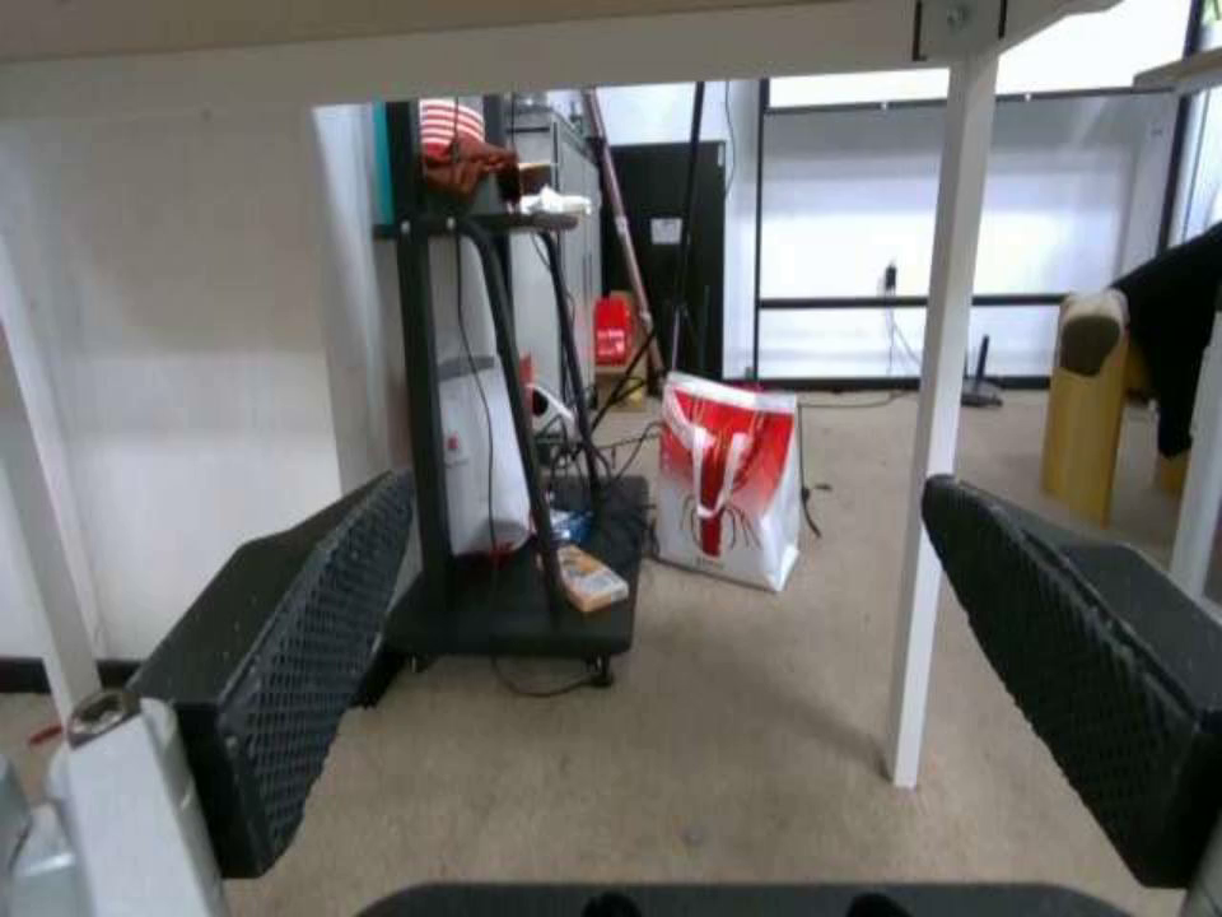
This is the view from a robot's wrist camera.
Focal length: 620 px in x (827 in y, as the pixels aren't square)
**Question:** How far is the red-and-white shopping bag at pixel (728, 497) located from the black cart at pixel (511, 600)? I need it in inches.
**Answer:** Around 18.4 in.

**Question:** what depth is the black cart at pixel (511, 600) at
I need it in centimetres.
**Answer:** Around 111.0 cm.

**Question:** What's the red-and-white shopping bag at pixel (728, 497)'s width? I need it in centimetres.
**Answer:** Around 31.1 cm.

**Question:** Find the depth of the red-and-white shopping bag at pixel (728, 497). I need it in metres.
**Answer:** Around 1.269 m.

